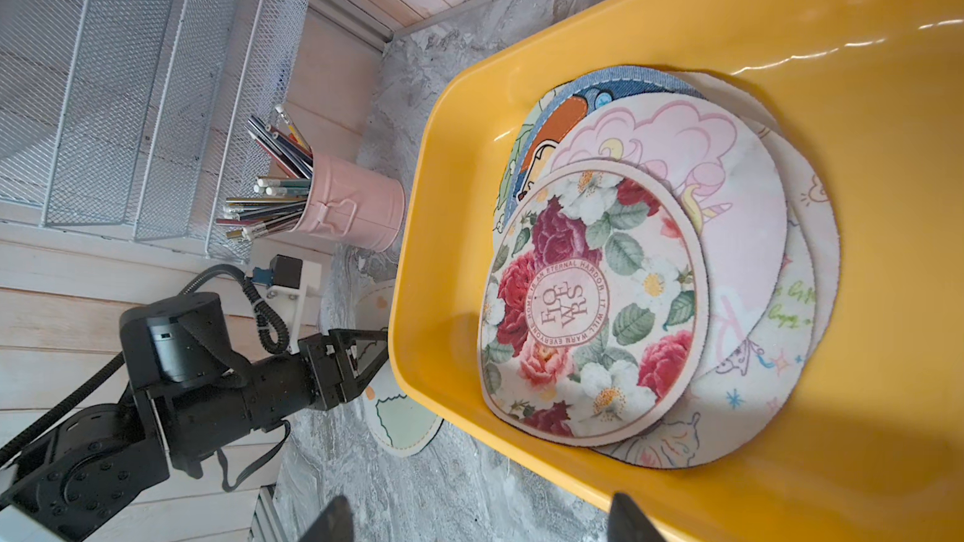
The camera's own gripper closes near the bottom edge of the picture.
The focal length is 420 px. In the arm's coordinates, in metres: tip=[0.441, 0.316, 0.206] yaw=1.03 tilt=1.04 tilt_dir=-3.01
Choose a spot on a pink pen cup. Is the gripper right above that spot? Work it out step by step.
Pink pen cup: at (349, 208)
Going straight down, the gripper lands at: (739, 462)
Gap right in the image ≈ -0.343 m
Gap up in the image ≈ 0.226 m
Image right, in the arm's axes = (cos(yaw), sin(yaw)) = (cos(1.03), sin(1.03)) = (0.515, 0.857)
Image up, in the arm's axes = (-sin(yaw), cos(yaw)) = (-0.857, 0.515)
Move = gap right · image right + gap up · image up = -0.343 · (0.515, 0.857) + 0.226 · (-0.857, 0.515) = (-0.370, -0.178) m
Target = tip + move = (0.441, 0.316) + (-0.370, -0.178) = (0.071, 0.138) m
Length of the move = √((-0.370)² + (-0.178)²) = 0.411 m
Lined up (within 0.02 m)? 0.411 ≥ 0.02, so no
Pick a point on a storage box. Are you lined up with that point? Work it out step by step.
Storage box: at (426, 205)
Going straight down, the gripper lands at: (739, 462)
Gap right in the image ≈ -0.211 m
Gap up in the image ≈ 0.187 m
Image right, in the arm's axes = (cos(yaw), sin(yaw)) = (cos(1.03), sin(1.03)) = (0.515, 0.857)
Image up, in the arm's axes = (-sin(yaw), cos(yaw)) = (-0.857, 0.515)
Move = gap right · image right + gap up · image up = -0.211 · (0.515, 0.857) + 0.187 · (-0.857, 0.515) = (-0.269, -0.085) m
Target = tip + move = (0.441, 0.316) + (-0.269, -0.085) = (0.172, 0.231) m
Length of the move = √((-0.269)² + (-0.085)²) = 0.282 m
Lined up (within 0.02 m)? 0.282 ≥ 0.02, so no
